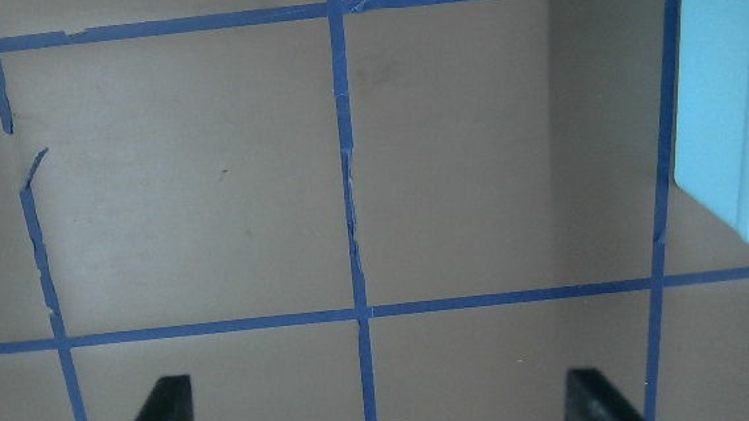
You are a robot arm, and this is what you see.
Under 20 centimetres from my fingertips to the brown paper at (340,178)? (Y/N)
N

